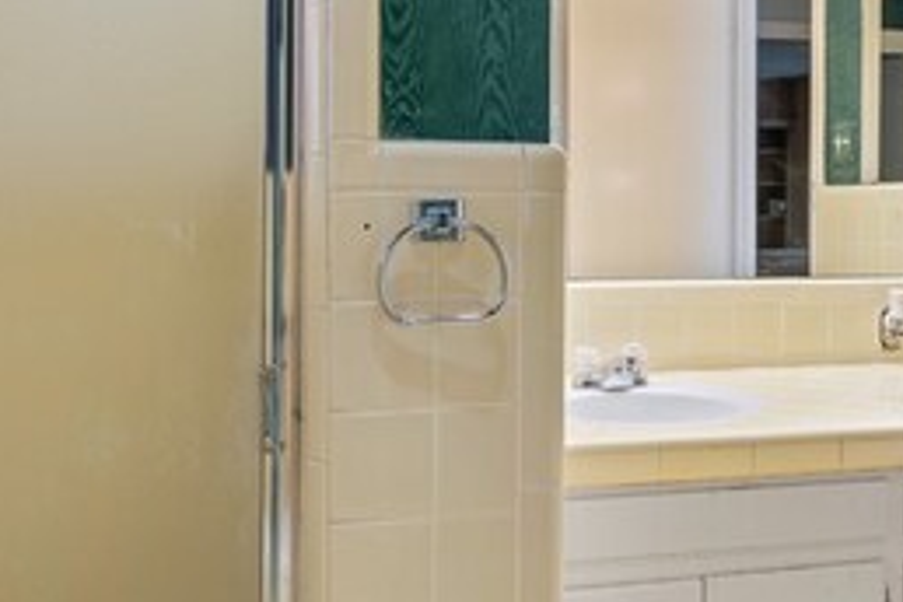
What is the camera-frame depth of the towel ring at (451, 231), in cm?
138.2
